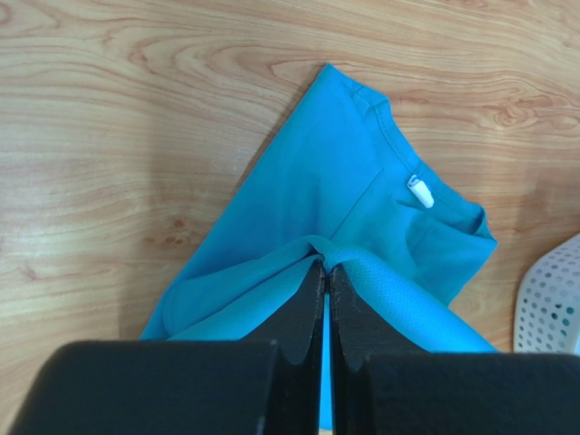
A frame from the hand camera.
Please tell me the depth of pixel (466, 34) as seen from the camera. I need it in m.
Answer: 0.293 m
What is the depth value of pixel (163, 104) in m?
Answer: 0.224 m
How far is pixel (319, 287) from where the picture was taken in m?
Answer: 0.114 m
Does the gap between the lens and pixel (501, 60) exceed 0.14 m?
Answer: yes
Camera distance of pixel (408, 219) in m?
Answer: 0.311 m
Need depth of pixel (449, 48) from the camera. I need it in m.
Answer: 0.290 m
